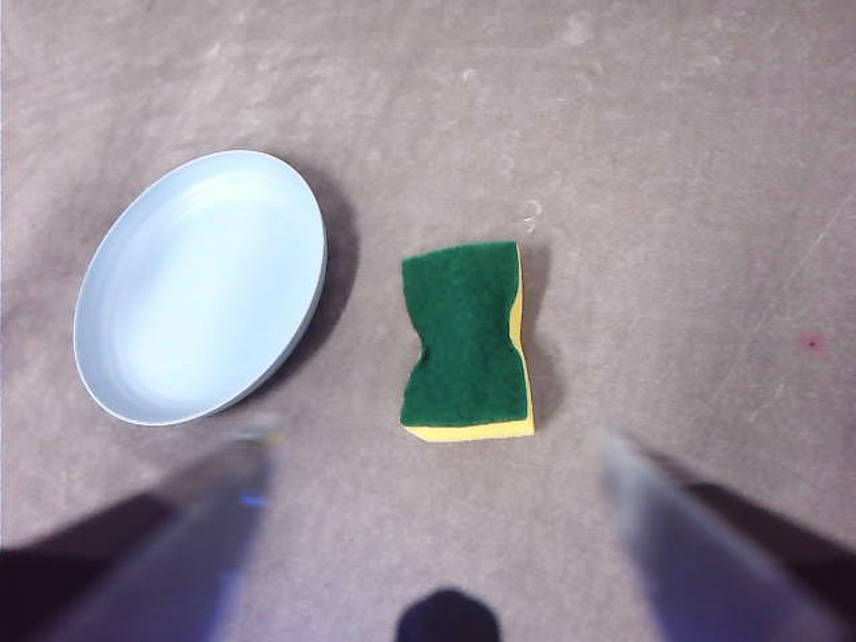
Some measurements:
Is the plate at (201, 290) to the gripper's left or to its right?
left
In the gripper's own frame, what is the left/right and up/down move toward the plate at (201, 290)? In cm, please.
left: 17 / down: 7
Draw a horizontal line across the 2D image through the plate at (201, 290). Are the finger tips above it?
No
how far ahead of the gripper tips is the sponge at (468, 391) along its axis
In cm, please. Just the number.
15
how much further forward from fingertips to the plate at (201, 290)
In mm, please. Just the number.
297
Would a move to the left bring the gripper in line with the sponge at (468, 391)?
No
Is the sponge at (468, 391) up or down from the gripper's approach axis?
down
